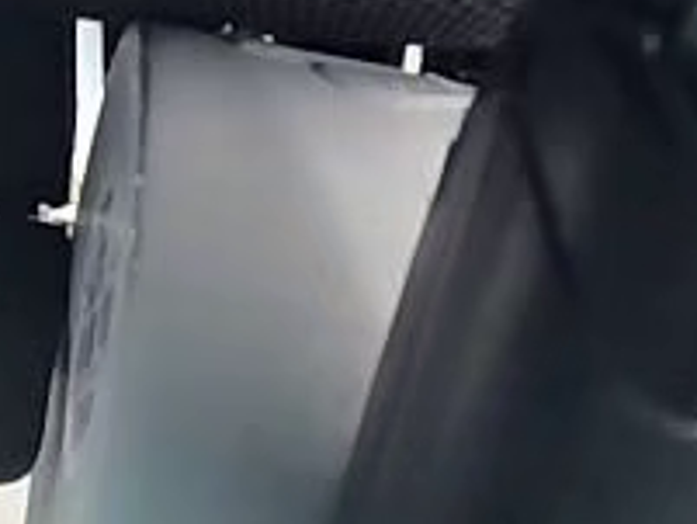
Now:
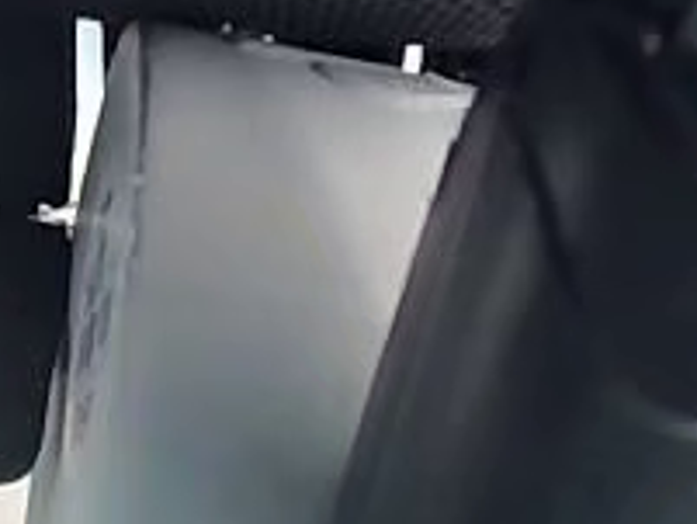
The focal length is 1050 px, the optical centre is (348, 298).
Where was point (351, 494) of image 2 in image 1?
on the gripper
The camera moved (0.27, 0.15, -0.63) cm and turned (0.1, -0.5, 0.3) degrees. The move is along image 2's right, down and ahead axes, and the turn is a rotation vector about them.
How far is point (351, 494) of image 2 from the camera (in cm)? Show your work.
In image 1: it moves with the camera, so can't triangulate
Depth ~ 7.1 cm
